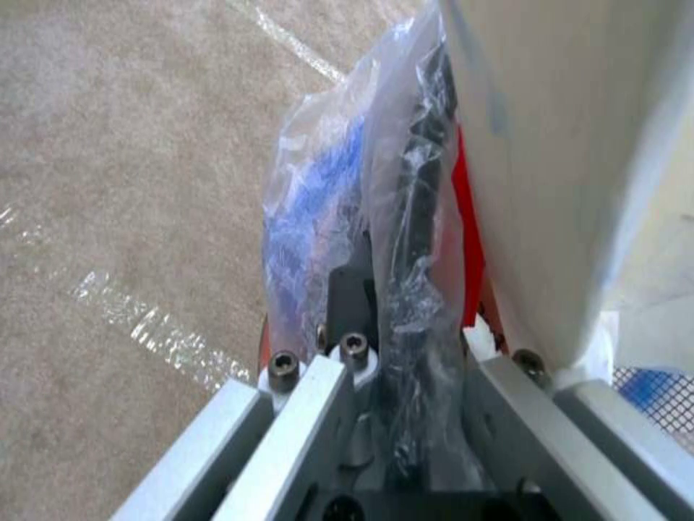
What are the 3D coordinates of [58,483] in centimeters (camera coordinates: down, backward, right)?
(17.6, -36.6, -30.1)

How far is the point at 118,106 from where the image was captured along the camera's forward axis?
577mm

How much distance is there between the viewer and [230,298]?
1.694 ft

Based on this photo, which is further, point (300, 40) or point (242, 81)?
point (300, 40)

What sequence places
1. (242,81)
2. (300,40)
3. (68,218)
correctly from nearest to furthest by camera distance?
(68,218)
(242,81)
(300,40)

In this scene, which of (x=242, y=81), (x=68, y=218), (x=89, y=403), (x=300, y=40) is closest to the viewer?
(x=89, y=403)

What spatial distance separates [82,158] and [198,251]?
19.9 centimetres

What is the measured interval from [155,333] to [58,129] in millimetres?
291

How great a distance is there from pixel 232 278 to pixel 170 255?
0.091 m

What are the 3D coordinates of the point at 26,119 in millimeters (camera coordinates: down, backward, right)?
(-153, -515, -470)

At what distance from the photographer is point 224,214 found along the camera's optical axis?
0.566m

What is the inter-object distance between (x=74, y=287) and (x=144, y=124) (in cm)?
23.5

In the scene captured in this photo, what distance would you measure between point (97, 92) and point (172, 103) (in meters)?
0.111

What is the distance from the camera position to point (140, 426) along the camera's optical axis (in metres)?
0.411

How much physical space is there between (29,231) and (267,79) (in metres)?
0.440

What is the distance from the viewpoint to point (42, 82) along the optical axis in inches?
21.64

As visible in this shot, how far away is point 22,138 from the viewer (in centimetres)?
50.2

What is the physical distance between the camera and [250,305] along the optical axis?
522 millimetres

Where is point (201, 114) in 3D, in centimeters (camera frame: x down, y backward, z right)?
(-19.2, -62.7, -25.8)

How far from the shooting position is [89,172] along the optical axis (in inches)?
20.21

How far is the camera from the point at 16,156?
1.605 feet

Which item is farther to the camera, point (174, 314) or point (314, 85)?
point (314, 85)
